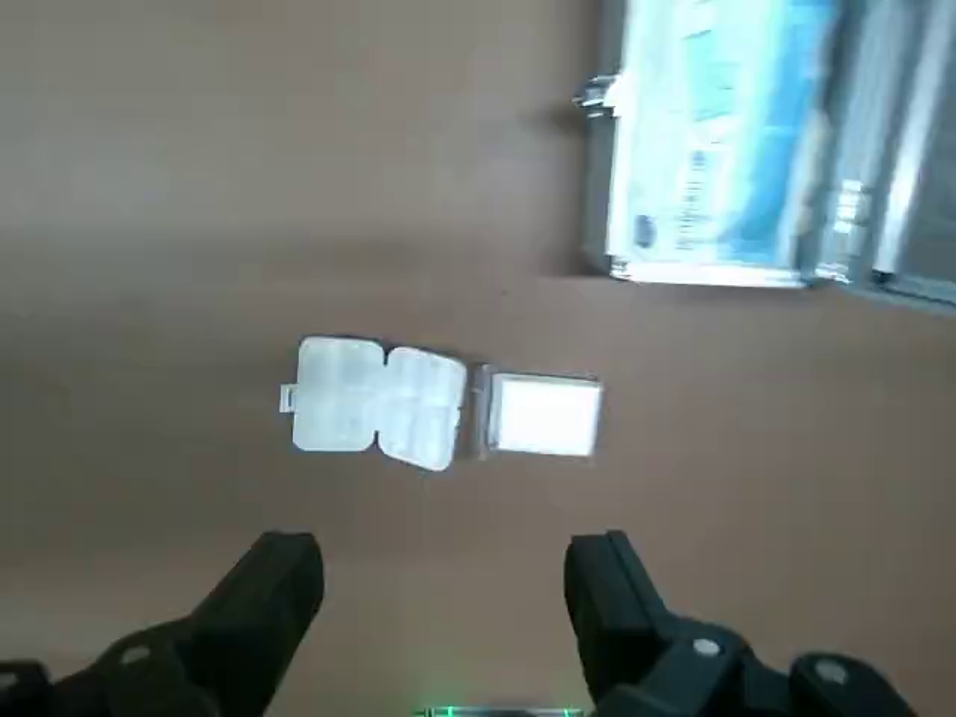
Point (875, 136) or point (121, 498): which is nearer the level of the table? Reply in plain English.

Point (121, 498) is lower.

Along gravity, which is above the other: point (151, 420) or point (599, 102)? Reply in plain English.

Point (599, 102) is higher.

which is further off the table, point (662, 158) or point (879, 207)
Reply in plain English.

It's point (879, 207).

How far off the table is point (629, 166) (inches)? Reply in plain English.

Its height is 3.9 inches.

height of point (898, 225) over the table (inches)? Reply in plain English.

Its height is 5.1 inches.

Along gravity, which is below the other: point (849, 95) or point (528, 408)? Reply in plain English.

Point (528, 408) is lower.

